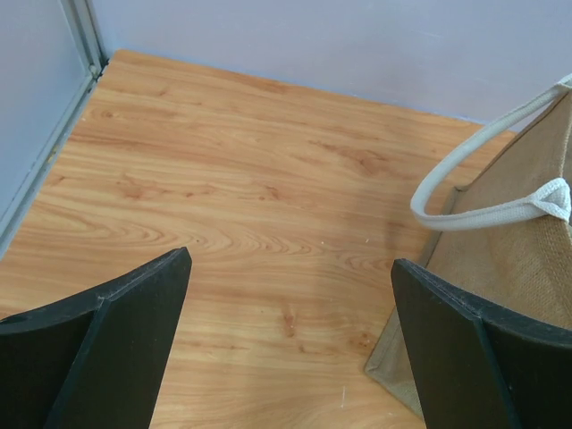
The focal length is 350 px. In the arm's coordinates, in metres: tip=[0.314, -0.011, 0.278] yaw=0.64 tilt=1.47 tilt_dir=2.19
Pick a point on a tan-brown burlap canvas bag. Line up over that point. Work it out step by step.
Tan-brown burlap canvas bag: pixel (501, 245)
Where the gripper would land: (245, 373)
Error right in the picture ~ 0.186 m
Error up in the picture ~ 0.074 m
Picture right, in the arm's axes = (cos(yaw), sin(yaw)) = (cos(0.64), sin(0.64)) = (0.802, 0.597)
Picture up, in the arm's axes = (-sin(yaw), cos(yaw)) = (-0.597, 0.802)
Move = error right * picture right + error up * picture up = 0.186 * (0.802, 0.597) + 0.074 * (-0.597, 0.802) = (0.105, 0.170) m
Target = tip + move = (0.314, -0.011) + (0.105, 0.170) = (0.419, 0.159) m
Distance to move = sqrt(0.105**2 + 0.170**2) = 0.200 m
Lined up to begin with (within 0.02 m)? 0.200 >= 0.02, so no
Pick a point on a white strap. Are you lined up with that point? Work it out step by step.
White strap: pixel (550, 200)
Where the gripper would land: (245, 373)
Error right in the picture ~ 0.173 m
Error up in the picture ~ 0.070 m
Picture right, in the arm's axes = (cos(yaw), sin(yaw)) = (cos(0.64), sin(0.64)) = (0.802, 0.597)
Picture up, in the arm's axes = (-sin(yaw), cos(yaw)) = (-0.597, 0.802)
Move = error right * picture right + error up * picture up = 0.173 * (0.802, 0.597) + 0.070 * (-0.597, 0.802) = (0.097, 0.159) m
Target = tip + move = (0.314, -0.011) + (0.097, 0.159) = (0.411, 0.148) m
Distance to move = sqrt(0.097**2 + 0.159**2) = 0.186 m
Lined up (within 0.02 m)? 0.186 >= 0.02, so no
